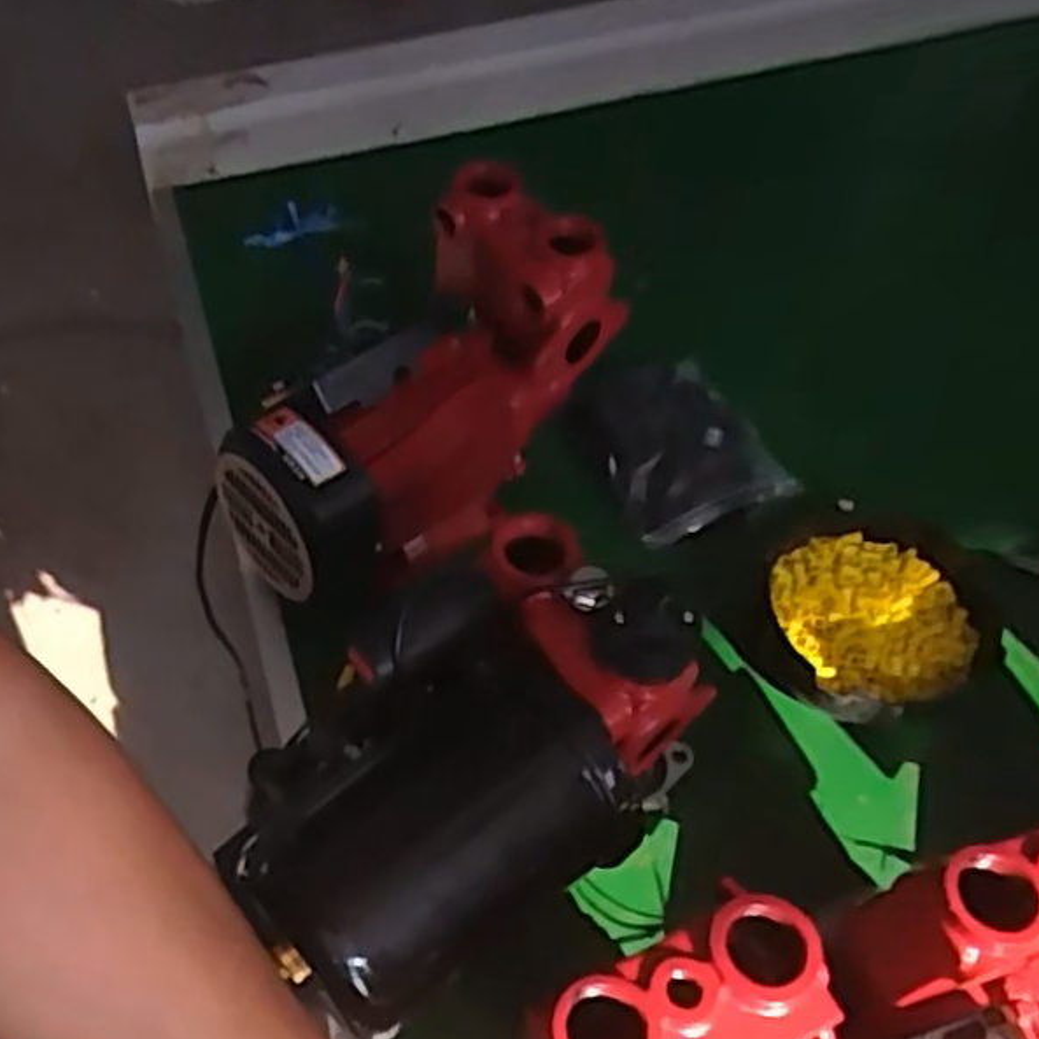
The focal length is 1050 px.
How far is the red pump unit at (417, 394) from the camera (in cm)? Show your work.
Edges: (595, 222), (272, 591)
Actual size ~ 31.9 cm
Size in pixels = sqrt((595 - 272)**2 + (591 - 222)**2) = 490 px
Distance = focal length * actual size / size in pixels = 1050 * 31.9 / 490 = 68.4 cm
